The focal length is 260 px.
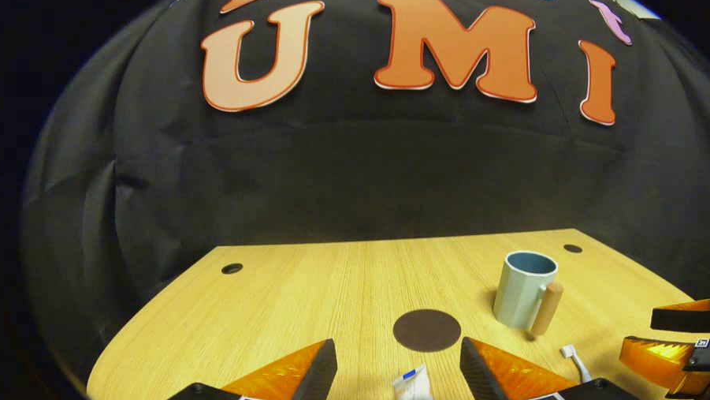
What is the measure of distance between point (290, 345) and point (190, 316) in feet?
0.65

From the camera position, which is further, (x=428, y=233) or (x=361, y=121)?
(x=428, y=233)

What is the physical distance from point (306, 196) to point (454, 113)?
38.7 cm

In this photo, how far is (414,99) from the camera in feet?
1.57

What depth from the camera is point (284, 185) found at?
0.56m

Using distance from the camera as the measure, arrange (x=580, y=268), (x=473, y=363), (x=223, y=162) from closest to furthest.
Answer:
(x=473, y=363) < (x=580, y=268) < (x=223, y=162)

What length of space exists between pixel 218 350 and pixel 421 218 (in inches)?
20.24

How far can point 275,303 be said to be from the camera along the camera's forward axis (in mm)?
347

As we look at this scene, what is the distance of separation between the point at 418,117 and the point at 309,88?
23.4cm

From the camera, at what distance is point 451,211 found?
573 millimetres

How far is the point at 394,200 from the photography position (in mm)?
568

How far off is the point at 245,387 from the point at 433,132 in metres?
0.55

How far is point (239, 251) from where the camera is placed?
567 mm

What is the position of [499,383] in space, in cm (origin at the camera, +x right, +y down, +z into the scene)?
(5.9, 8.8, 6.6)

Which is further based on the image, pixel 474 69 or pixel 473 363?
pixel 474 69

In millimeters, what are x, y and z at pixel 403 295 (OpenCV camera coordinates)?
(71, 163, 350)

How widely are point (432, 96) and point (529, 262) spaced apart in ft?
1.33

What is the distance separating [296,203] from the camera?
1.894 feet

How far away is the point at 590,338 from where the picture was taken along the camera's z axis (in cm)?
16.7

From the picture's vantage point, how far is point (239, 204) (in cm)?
58.0

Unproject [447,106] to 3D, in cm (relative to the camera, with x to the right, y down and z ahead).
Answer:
(18.6, -23.4, 47.9)

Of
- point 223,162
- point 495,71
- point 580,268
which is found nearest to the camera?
point 580,268
